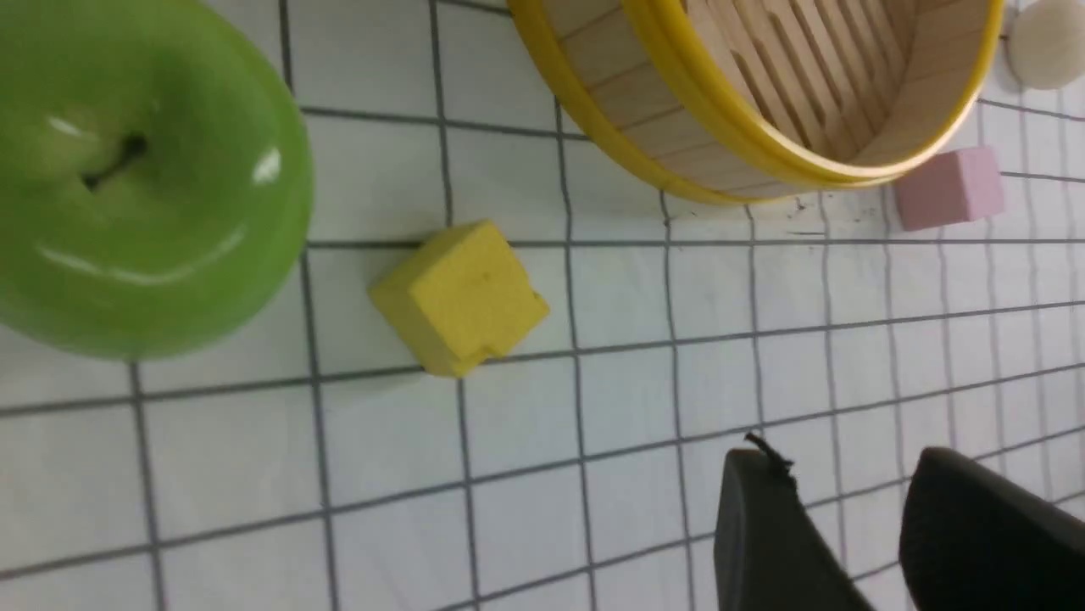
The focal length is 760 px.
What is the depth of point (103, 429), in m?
0.203
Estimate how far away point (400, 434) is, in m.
0.247
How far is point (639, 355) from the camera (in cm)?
30.1
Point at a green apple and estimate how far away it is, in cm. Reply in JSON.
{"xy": [145, 179], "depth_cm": 14.7}
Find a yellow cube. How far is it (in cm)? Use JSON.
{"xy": [457, 297], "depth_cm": 21.8}
